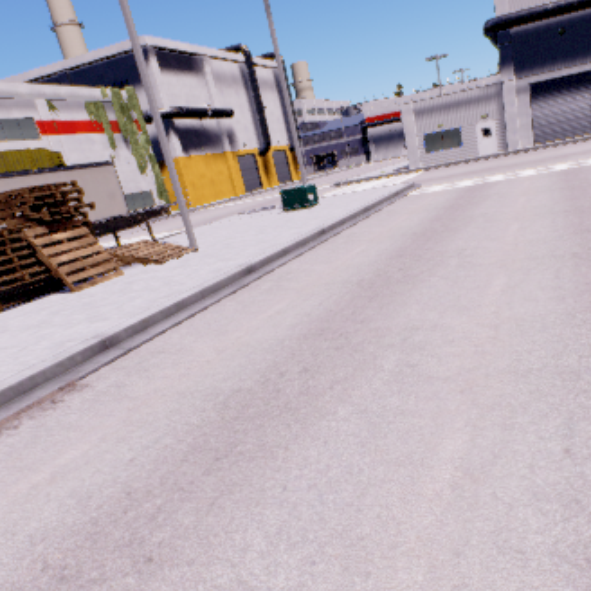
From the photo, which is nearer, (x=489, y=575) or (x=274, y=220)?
(x=489, y=575)

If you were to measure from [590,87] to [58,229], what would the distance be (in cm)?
4096

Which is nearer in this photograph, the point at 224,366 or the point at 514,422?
the point at 514,422

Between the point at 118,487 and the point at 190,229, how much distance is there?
51.5ft

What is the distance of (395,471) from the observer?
403cm

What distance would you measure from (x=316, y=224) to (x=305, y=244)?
3208 mm

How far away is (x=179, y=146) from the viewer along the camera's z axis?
62.5 m

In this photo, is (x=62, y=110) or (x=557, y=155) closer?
(x=557, y=155)

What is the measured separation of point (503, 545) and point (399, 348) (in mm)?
3735

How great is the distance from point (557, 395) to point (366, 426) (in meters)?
1.64

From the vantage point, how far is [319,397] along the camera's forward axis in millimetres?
5746

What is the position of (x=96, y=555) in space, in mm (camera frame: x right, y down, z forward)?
(-1341, 1787, 3910)

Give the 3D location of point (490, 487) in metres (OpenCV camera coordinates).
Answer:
(1.29, 1.26, 3.54)

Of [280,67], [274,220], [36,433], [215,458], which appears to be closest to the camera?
[215,458]

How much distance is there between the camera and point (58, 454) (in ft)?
19.2

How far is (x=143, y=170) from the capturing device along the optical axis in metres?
57.0

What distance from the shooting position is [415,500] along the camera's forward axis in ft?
11.9

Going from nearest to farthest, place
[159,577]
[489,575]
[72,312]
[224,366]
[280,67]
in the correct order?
1. [489,575]
2. [159,577]
3. [224,366]
4. [72,312]
5. [280,67]

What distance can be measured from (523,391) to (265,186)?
76687 mm

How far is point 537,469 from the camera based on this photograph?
3605mm

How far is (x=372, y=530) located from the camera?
3.41 meters

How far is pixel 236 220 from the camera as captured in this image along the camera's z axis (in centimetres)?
2999

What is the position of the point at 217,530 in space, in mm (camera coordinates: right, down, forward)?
(-525, 1615, 3845)
